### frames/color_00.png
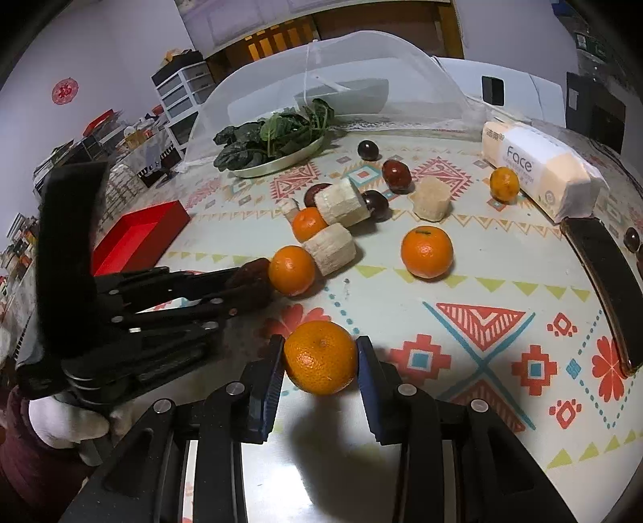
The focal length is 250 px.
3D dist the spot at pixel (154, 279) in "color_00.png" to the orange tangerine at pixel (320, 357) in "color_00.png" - 5.3 inches
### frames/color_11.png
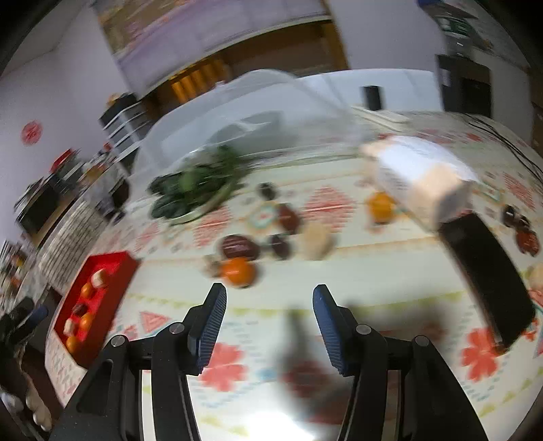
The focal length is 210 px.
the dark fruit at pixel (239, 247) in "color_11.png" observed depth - 9.3 inches
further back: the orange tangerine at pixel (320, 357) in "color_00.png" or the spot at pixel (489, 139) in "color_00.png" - the spot at pixel (489, 139) in "color_00.png"
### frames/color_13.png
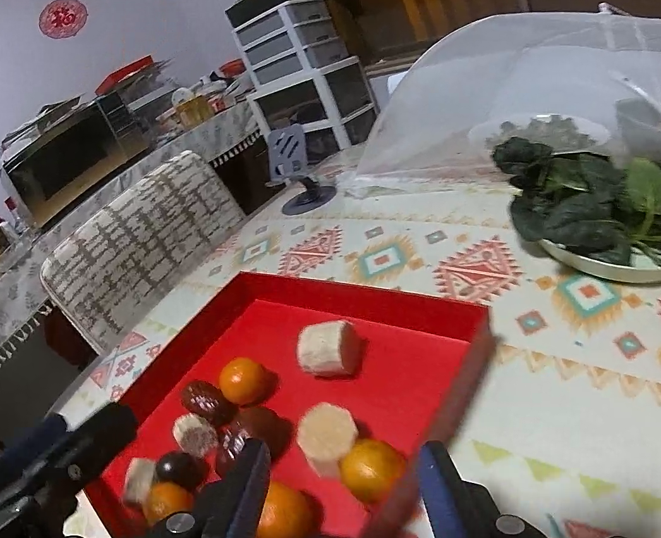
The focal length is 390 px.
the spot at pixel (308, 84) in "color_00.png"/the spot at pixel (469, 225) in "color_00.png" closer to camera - the spot at pixel (469, 225) in "color_00.png"
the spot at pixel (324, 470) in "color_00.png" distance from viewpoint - 4.0 inches
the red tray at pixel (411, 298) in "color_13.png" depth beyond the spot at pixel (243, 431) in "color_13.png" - 1.5 inches
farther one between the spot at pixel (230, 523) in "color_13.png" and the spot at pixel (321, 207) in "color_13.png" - the spot at pixel (321, 207) in "color_13.png"
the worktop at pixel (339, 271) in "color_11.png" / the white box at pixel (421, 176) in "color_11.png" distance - 5.2 inches
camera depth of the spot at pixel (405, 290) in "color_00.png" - 6.3 inches
